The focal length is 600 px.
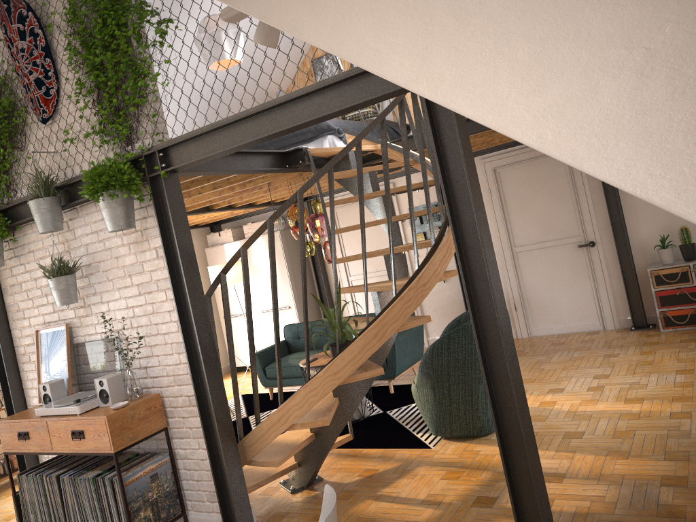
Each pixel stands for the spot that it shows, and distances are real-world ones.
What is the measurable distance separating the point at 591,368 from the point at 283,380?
3360mm

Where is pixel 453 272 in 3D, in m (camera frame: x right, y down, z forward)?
(0.72, 0.25, 4.11)

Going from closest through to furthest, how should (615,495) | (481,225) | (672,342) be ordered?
(481,225), (615,495), (672,342)

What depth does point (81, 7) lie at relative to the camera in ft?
13.2

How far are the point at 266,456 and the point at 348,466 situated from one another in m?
0.91

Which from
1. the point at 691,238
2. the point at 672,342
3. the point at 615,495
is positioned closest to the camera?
the point at 615,495

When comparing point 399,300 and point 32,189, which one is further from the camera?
point 32,189

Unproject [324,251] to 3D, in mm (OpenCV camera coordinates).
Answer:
(-237, 159, 6098)

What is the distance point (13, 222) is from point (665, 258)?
621cm

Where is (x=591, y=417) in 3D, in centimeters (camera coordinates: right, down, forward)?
(183, 137, 452)

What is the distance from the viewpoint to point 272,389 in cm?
721

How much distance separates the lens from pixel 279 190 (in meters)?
6.70

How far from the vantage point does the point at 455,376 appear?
4471mm

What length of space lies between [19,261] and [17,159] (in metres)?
0.82

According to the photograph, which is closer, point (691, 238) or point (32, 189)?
point (32, 189)

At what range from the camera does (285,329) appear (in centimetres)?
768

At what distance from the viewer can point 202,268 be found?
9609 mm

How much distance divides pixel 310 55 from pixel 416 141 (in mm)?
4125

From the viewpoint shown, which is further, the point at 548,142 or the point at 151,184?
the point at 151,184

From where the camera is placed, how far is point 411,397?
238 inches

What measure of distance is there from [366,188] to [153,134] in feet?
6.35

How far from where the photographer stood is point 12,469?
20.2 ft

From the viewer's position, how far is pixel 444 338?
4.50m
